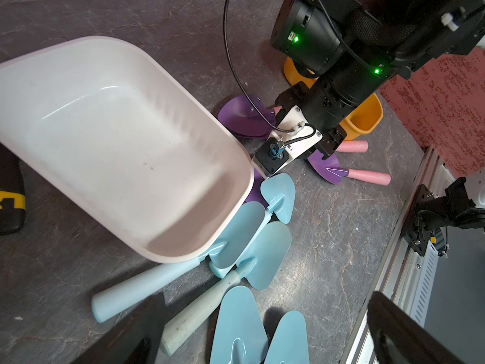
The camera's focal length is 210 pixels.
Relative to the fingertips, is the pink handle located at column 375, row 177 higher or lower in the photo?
higher
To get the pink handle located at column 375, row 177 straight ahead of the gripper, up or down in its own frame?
down
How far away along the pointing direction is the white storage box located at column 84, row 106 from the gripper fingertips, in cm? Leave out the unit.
21.5
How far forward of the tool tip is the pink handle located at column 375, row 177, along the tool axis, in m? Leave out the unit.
0.351
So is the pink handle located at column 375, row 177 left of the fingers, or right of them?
right
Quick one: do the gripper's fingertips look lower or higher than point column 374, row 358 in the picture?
higher
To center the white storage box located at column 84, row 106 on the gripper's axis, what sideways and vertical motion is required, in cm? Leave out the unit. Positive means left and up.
+22.8, +5.1
